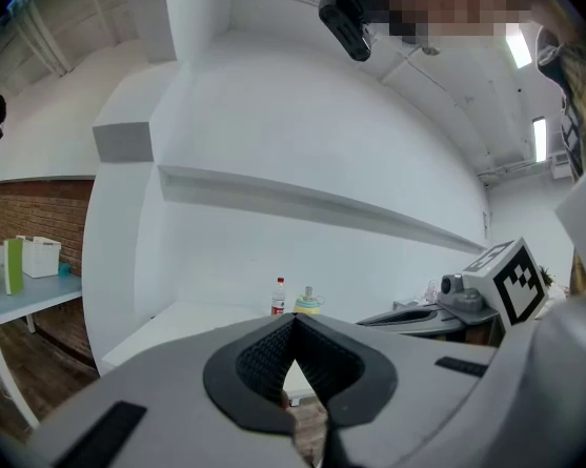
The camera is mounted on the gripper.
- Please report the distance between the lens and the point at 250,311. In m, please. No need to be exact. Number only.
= 0.78
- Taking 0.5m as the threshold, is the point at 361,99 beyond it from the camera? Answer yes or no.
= Yes.
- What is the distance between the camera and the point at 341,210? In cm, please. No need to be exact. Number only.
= 104
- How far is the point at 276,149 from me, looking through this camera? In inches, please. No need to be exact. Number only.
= 30
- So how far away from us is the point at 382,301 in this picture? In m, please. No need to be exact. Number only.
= 1.12
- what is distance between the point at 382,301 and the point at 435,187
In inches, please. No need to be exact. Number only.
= 46
